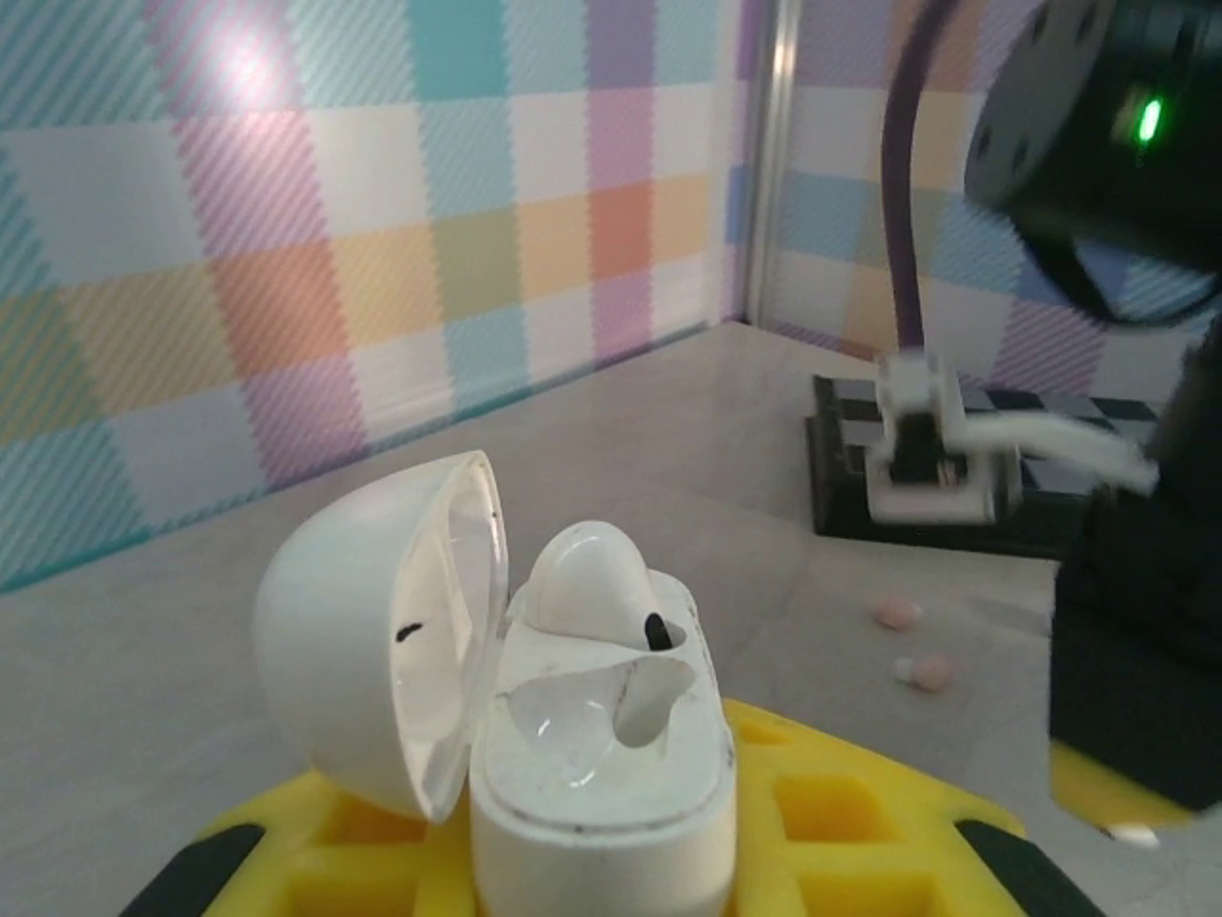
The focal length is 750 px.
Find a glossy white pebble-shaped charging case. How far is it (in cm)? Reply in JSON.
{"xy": [602, 765], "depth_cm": 5.5}
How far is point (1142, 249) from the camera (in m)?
0.168
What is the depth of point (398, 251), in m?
0.597
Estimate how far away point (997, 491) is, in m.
0.220
